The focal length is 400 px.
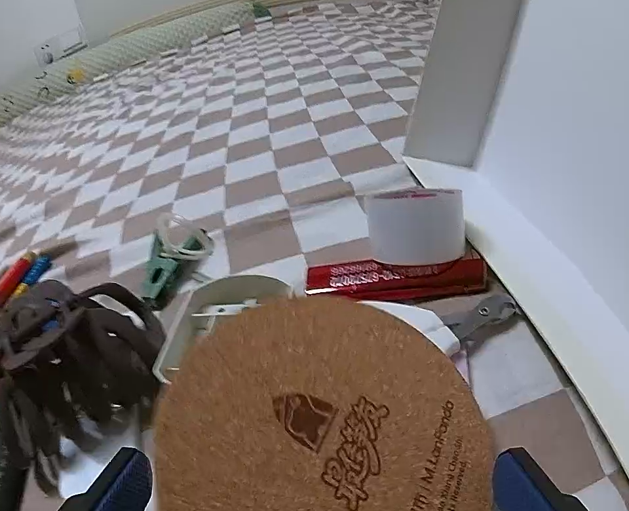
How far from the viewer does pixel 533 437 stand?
11.1cm

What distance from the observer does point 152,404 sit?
15.2 centimetres

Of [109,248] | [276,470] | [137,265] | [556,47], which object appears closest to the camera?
[276,470]

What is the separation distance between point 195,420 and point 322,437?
3.8 cm

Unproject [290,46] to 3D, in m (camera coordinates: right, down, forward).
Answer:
(-0.041, -0.359, 0.624)

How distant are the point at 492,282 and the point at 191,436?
0.451ft

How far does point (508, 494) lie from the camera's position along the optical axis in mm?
83

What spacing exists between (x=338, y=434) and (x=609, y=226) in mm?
131

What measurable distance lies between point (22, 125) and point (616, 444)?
3.872ft

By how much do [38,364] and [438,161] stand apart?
9.41 inches

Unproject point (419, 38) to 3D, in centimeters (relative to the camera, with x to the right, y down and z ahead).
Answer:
(15.8, -35.2, 56.1)

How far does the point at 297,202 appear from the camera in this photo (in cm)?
24.8

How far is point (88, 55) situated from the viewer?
0.906m

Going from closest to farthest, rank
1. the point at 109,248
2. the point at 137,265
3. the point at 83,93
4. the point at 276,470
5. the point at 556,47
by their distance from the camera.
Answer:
the point at 276,470
the point at 556,47
the point at 137,265
the point at 109,248
the point at 83,93

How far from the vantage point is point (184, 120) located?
43.4 centimetres

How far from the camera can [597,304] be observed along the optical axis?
13.1 cm

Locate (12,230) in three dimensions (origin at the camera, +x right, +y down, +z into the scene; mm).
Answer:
(-316, -44, 342)

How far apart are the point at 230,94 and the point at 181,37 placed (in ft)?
2.016

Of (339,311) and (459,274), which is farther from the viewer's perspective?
(459,274)

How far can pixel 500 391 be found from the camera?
0.128 meters

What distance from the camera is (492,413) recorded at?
122mm

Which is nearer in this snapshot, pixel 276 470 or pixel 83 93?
pixel 276 470

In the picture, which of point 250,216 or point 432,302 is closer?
point 432,302
